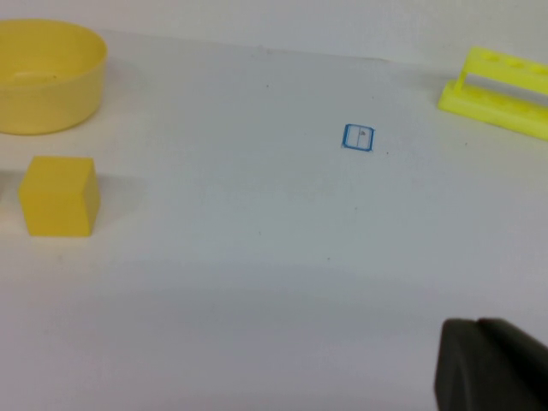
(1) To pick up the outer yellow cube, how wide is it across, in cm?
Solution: 5.1 centimetres
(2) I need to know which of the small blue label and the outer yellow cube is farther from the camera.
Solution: The small blue label
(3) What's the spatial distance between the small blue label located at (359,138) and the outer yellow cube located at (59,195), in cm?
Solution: 25.4 centimetres
